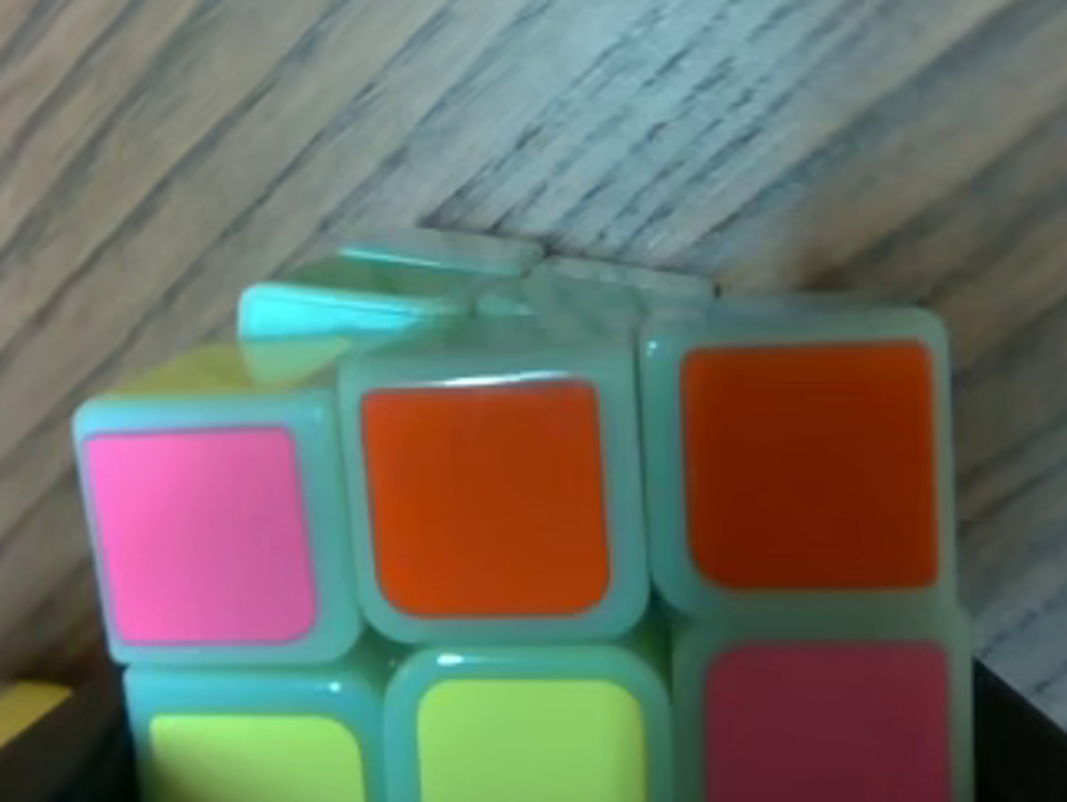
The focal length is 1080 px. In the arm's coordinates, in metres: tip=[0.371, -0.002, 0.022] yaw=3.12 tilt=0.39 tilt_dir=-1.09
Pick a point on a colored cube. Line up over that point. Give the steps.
Colored cube: pixel (528, 727)
Spot straight below the gripper: (534, 685)
Gap right in the image: about 0.005 m
Gap up in the image: about 0.009 m, after correcting for the viewing angle (in raw pixels, the point is below the landing spot)
Image right, in the arm's axes = (cos(yaw), sin(yaw)) = (cos(3.12), sin(3.12)) = (-1.000, 0.022)
Image up, in the arm's axes = (-sin(yaw), cos(yaw)) = (-0.022, -1.000)
Move = gap right * image right + gap up * image up = 0.005 * (-1.000, 0.022) + 0.009 * (-0.022, -1.000) = (-0.005, -0.009) m
New position = tip + move = (0.371, -0.002) + (-0.005, -0.009) = (0.366, -0.011) m
Length of the move = sqrt((-0.005)^2 + (-0.009)^2) = 0.010 m
Already lined up (within 0.02 m)? 0.010 < 0.02, so yes
